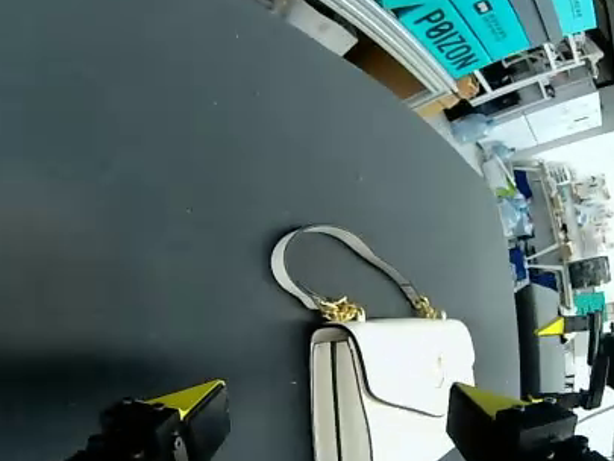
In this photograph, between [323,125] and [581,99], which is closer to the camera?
[323,125]

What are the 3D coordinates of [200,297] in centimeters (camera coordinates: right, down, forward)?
(-6.7, 4.0, 19.0)

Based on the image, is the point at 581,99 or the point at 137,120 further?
the point at 581,99

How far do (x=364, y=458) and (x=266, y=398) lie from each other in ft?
0.27

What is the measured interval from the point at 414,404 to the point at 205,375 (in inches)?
6.07

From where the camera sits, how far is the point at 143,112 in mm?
195

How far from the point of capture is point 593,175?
3.85 meters

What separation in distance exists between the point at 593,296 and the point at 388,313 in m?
5.11

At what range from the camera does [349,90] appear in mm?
383

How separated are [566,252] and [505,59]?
294.4 cm

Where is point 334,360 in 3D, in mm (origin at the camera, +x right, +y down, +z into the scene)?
(18, 90, 210)

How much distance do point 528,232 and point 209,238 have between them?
464.5 centimetres

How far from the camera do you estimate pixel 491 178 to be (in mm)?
3905

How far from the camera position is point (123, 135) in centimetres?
18.2

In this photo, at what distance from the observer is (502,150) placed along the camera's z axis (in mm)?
4041

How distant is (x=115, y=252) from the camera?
6.40 inches

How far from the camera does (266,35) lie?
306 millimetres

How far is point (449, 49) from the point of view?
2.656ft

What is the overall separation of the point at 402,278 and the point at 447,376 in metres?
0.12

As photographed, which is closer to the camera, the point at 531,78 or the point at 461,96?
the point at 461,96

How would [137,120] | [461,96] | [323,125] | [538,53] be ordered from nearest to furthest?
[137,120]
[323,125]
[461,96]
[538,53]

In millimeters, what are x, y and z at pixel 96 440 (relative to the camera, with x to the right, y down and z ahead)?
(-54, 48, 53)

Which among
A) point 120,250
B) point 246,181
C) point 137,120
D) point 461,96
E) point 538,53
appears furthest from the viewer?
point 538,53
